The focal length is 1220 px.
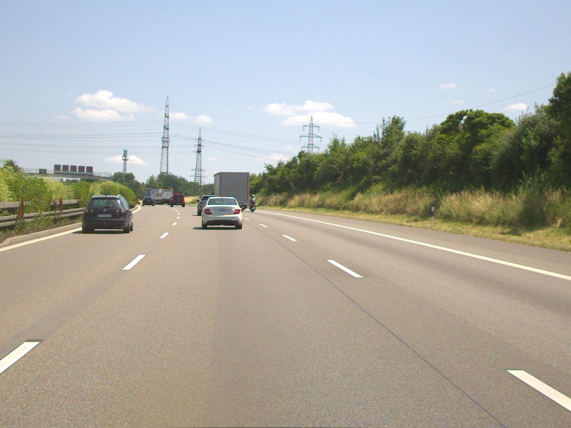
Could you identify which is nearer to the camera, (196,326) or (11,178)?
(196,326)

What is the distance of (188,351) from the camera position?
11.9 m

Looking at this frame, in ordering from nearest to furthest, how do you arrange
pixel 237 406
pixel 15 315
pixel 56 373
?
pixel 237 406 < pixel 56 373 < pixel 15 315

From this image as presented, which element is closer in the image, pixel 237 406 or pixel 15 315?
pixel 237 406

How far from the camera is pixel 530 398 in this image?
368 inches

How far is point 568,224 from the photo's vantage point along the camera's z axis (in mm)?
48515

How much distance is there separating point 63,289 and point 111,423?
11.0 m

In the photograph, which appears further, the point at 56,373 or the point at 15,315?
the point at 15,315

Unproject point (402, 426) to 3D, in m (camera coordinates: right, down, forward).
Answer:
(0.78, 1.41, 8.19)

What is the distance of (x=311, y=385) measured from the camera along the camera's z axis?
9766 millimetres

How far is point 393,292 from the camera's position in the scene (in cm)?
1920

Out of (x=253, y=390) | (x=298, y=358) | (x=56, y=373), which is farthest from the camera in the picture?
(x=298, y=358)

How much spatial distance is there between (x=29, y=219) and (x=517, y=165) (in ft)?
115

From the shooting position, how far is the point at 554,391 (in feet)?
31.7

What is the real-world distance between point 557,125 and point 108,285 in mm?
46559

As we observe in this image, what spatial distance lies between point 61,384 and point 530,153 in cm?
5727

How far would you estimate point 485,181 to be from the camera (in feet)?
246

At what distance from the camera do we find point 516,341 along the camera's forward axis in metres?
13.1

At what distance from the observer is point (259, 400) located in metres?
9.23

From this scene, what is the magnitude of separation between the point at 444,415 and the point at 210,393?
1.86m

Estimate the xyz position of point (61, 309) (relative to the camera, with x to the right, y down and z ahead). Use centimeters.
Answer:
(-294, 124, 1602)

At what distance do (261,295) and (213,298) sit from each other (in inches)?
32.9

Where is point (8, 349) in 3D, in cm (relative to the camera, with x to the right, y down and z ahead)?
(-269, 131, 1185)
